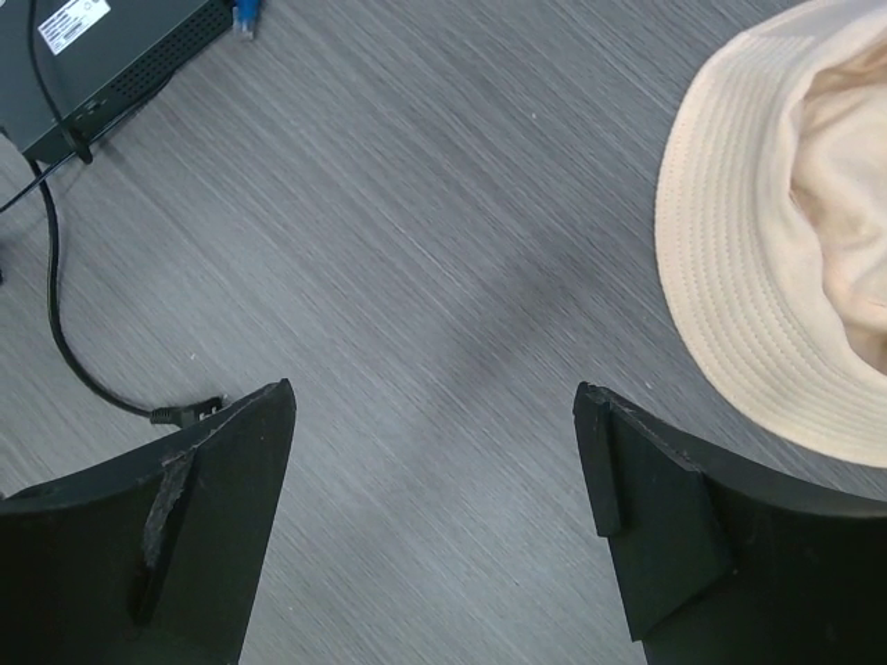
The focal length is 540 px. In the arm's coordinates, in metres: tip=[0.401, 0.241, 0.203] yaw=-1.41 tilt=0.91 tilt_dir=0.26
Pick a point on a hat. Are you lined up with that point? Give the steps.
Hat: pixel (771, 193)
Where the gripper would land if it went straight down: (477, 370)
Offset right in the picture ~ 0.150 m
Offset up in the picture ~ 0.092 m
Picture right, in the arm's axes = (cos(yaw), sin(yaw)) = (cos(-1.41), sin(-1.41)) = (0.160, -0.987)
Picture up, in the arm's axes = (-sin(yaw), cos(yaw)) = (0.987, 0.160)
Move = offset right * picture right + offset up * picture up = 0.150 * (0.160, -0.987) + 0.092 * (0.987, 0.160) = (0.115, -0.133) m
Goal = tip + move = (0.401, 0.241) + (0.115, -0.133) = (0.516, 0.108) m
Length of the move = sqrt(0.115**2 + (-0.133)**2) = 0.176 m
Lined up (within 0.02 m)? 0.176 >= 0.02, so no
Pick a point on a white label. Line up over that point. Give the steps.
White label: pixel (60, 31)
Where the gripper would land if it went straight down: (477, 370)
Offset right in the picture ~ -0.255 m
Offset up in the picture ~ 0.206 m
Picture right, in the arm's axes = (cos(yaw), sin(yaw)) = (cos(-1.41), sin(-1.41)) = (0.160, -0.987)
Picture up, in the arm's axes = (-sin(yaw), cos(yaw)) = (0.987, 0.160)
Move = offset right * picture right + offset up * picture up = -0.255 * (0.160, -0.987) + 0.206 * (0.987, 0.160) = (0.163, 0.285) m
Goal = tip + move = (0.401, 0.241) + (0.163, 0.285) = (0.564, 0.526) m
Length of the move = sqrt(0.163**2 + 0.285**2) = 0.328 m
Lined up before moving (within 0.02 m)? 0.328 >= 0.02, so no
